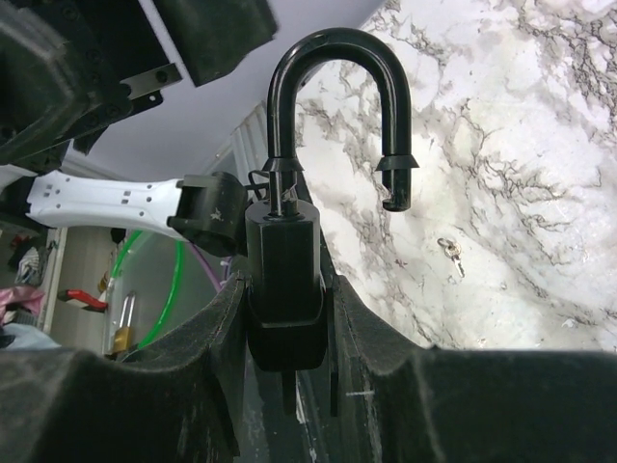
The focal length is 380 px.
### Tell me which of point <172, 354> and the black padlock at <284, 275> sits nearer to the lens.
point <172, 354>

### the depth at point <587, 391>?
1.2 inches

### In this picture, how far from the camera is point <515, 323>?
11.8 inches

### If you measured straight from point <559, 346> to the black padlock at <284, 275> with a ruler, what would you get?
10.2 inches

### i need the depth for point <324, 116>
21.7 inches

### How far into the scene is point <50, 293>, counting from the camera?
74.2 inches

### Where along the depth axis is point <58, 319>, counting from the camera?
77.5 inches

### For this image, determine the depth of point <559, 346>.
10.8 inches

